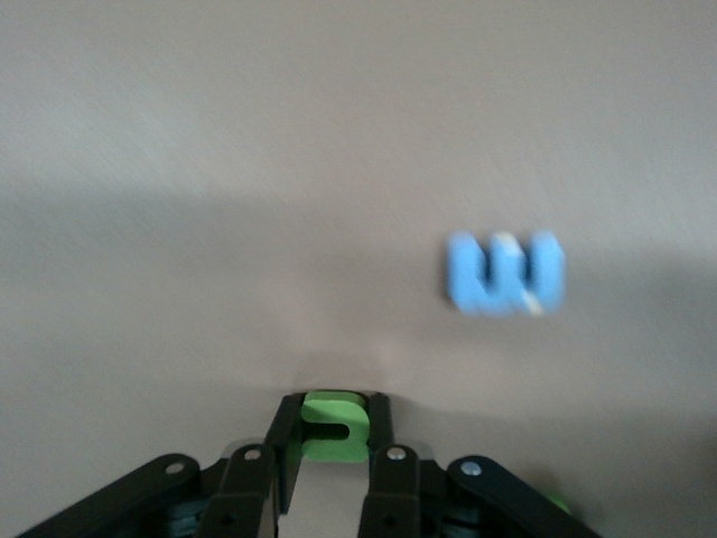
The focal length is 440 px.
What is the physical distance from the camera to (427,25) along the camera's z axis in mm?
143

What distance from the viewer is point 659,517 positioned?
16.2 cm

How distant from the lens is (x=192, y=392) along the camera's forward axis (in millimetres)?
158

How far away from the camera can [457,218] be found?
15.0cm

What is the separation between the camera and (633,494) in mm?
161

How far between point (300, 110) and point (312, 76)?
0.012 meters

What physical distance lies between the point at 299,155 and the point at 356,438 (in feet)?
0.323

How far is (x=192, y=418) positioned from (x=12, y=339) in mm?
71

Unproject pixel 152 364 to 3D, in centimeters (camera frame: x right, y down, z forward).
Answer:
(-7.6, 3.3, 15.7)

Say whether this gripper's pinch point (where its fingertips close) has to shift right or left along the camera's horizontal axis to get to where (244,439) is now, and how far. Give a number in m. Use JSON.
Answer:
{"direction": "left", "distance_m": 0.033}

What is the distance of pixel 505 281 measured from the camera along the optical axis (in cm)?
14.6

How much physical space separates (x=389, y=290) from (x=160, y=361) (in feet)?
0.285

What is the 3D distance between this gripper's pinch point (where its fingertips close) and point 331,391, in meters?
0.022

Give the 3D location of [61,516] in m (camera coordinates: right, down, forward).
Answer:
(-0.065, 0.052, 0.092)

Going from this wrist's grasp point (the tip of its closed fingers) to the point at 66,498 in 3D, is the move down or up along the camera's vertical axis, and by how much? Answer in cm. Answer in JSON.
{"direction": "down", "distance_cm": 2.3}

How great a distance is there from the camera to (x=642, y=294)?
0.152m

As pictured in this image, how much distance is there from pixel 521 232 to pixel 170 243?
0.403ft

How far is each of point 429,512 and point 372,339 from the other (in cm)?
6.1

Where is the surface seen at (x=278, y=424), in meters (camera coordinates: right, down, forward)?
(-0.027, 0.048, 0.140)

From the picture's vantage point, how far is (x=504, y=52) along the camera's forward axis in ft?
0.471

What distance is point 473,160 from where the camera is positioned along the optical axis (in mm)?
148

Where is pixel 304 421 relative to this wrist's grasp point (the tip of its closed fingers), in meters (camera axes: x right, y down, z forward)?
(-0.010, -0.010, -0.011)
